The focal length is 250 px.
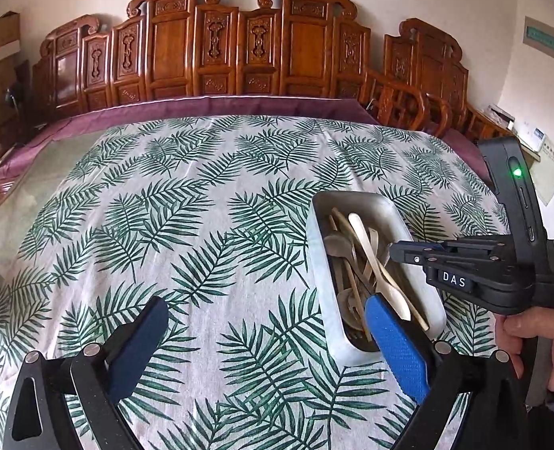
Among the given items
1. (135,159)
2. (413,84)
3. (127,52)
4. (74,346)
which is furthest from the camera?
(413,84)

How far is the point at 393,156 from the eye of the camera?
0.53 metres

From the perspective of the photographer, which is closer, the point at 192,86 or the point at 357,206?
the point at 357,206

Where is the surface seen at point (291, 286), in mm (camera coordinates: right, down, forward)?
(17, 70, 272)

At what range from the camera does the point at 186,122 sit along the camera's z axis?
561 mm

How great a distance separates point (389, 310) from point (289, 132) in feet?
1.73

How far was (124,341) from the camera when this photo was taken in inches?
2.79

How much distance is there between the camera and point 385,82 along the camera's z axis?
901 millimetres

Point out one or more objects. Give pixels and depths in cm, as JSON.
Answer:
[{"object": "white spoon", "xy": [372, 252], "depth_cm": 26.6}, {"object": "tablecloth", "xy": [188, 216], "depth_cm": 33.3}, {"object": "tray", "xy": [318, 244], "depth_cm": 25.9}]

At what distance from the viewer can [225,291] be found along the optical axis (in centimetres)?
26.0

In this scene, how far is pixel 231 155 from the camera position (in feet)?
1.50

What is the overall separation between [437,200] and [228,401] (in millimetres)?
494

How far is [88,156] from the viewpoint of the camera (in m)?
0.44

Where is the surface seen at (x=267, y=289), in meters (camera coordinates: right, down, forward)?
(-0.011, 0.072, 0.267)

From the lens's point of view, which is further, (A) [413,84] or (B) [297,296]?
(A) [413,84]

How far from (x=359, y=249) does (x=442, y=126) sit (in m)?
0.82

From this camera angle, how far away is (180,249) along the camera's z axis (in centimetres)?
29.3

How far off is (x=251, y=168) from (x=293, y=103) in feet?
2.46
